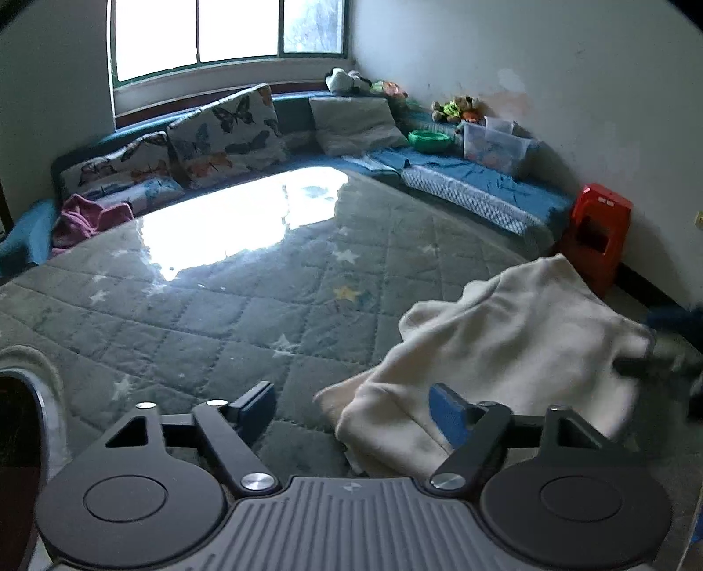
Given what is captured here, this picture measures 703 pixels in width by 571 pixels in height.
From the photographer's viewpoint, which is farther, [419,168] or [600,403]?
[419,168]

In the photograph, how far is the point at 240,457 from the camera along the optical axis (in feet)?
0.226

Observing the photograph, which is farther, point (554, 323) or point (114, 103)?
point (114, 103)

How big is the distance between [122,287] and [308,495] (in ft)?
1.053

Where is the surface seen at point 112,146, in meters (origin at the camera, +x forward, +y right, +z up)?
(1.146, -1.202, 0.808)

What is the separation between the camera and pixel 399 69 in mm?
1981

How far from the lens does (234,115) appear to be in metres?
1.389

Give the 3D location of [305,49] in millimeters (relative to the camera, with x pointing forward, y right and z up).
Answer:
(2082, -405, 2166)

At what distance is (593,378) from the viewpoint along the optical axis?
17.8cm

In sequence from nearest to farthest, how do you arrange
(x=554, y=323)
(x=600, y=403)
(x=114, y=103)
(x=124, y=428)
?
1. (x=124, y=428)
2. (x=600, y=403)
3. (x=554, y=323)
4. (x=114, y=103)

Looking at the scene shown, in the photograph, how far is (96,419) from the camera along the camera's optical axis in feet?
0.540

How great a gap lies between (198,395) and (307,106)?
1947 mm

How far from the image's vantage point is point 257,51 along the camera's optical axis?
1891mm

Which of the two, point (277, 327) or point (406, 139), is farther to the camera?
point (406, 139)

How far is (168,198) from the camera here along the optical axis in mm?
1214

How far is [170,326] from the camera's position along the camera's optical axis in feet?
0.779

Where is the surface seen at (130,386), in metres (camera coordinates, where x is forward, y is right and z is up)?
(0.189, -0.159, -0.056)

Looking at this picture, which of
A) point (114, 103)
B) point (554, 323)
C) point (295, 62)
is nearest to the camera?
point (554, 323)

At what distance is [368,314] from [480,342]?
0.092 meters

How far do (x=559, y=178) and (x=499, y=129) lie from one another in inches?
17.60

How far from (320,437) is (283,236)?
0.237 meters

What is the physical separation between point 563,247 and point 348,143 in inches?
51.57

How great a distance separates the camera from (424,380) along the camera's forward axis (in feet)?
0.591
